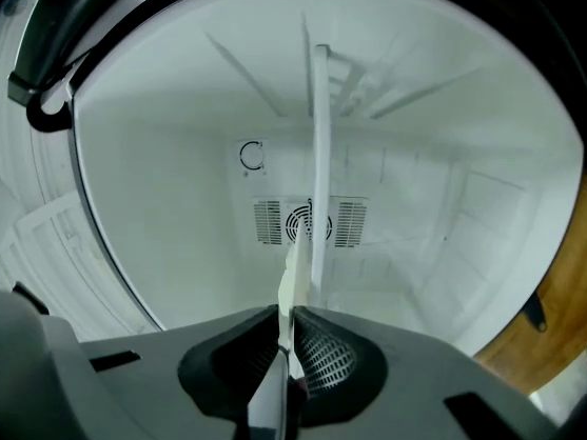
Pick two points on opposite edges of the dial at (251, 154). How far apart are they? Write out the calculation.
Physical size ≈ 5.0 cm
Opposite edges: (251, 141), (251, 170)
Size in the image = 170 − 141 = 29 px
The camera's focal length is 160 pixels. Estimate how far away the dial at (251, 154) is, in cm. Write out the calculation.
Distance from the camera = focal length × physical size / size in the image = 160 × 5.0 / 29 = 27.6 cm
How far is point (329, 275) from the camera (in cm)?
34.1
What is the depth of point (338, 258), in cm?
32.1
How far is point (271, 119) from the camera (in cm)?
21.5
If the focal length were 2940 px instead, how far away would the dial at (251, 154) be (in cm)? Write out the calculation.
Distance from the camera = focal length × physical size / size in the image = 2940 × 5.0 / 29 = 506.9 cm
